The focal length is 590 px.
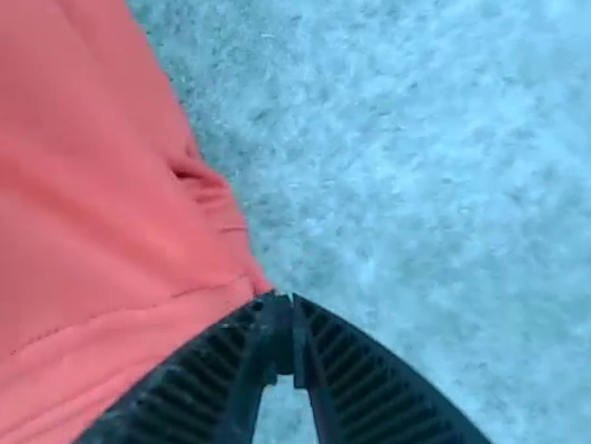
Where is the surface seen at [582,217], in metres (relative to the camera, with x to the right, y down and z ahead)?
(0.089, -0.001, 0.180)

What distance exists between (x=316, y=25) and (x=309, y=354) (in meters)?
0.09

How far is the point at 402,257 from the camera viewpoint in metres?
0.18

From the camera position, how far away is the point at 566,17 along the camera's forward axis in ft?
0.54

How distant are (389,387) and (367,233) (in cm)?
8.0

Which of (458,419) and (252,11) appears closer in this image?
(458,419)

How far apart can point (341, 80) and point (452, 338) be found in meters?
0.09

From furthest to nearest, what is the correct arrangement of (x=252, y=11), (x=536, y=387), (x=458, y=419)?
(x=536, y=387) > (x=252, y=11) > (x=458, y=419)

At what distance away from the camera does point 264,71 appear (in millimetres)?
163

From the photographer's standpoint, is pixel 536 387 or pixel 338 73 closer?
pixel 338 73

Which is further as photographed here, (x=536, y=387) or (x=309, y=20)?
(x=536, y=387)

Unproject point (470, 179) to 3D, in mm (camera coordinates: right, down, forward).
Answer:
(52, -13, 174)

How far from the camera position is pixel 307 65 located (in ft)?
0.53

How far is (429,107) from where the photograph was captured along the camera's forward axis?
0.550ft

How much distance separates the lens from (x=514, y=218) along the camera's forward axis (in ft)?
0.59

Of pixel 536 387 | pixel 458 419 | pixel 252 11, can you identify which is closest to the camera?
pixel 458 419

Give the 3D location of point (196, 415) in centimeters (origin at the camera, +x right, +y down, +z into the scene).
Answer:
(-1.6, 3.1, 9.6)

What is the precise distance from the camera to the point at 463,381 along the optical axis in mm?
192

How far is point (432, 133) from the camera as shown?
0.557 feet

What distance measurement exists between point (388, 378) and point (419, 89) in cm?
9.2

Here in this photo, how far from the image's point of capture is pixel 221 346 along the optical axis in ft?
0.37
